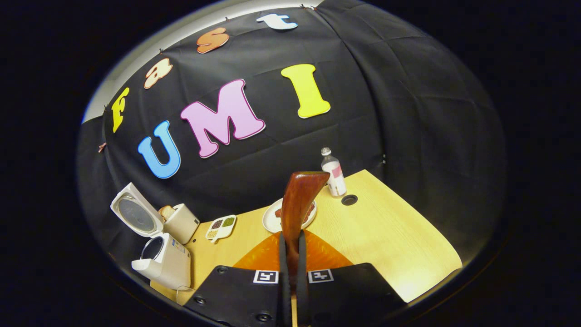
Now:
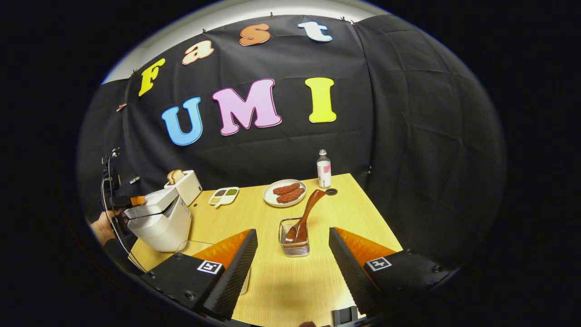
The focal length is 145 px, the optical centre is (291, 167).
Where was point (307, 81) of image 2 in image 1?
[283, 72]
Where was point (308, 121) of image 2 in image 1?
[298, 118]
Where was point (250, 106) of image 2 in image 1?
[224, 116]
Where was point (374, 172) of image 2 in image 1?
[390, 161]
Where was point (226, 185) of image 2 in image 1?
[224, 213]
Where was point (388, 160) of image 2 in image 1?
[404, 143]
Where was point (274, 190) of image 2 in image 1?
[276, 213]
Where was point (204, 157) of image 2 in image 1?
[192, 186]
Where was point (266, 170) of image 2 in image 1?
[264, 188]
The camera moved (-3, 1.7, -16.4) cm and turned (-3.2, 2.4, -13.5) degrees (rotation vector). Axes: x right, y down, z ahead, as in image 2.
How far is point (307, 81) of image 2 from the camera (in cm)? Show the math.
Same point in image 1: (283, 72)
Lens distortion: too large to triangulate
Depth by eye ≈ 66.3 cm
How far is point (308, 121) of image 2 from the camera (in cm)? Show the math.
Same point in image 1: (298, 118)
Lens distortion: too large to triangulate
Depth by eye ≈ 75.6 cm
